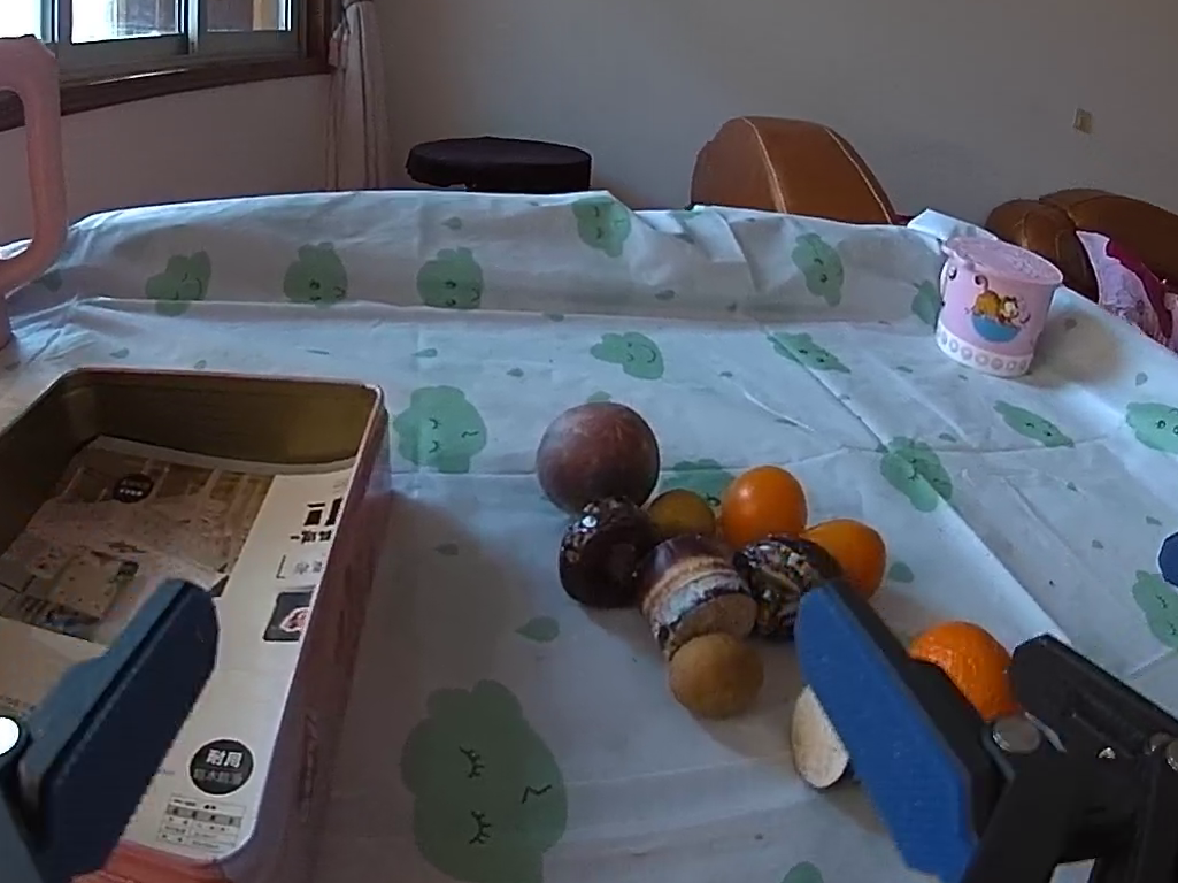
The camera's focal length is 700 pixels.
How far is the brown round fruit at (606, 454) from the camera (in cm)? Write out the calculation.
True span ≈ 4.6 cm
Opposite edges: (536, 463), (658, 448)
Span in the image = sqrt((658 - 536)^2 + (463 - 448)^2) = 123 px
Distance = focal length * true span / span in the image = 700 * 4.6 / 123 = 26.2 cm
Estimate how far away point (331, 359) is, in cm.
38.1
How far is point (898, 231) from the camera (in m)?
0.551
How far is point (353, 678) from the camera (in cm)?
19.6
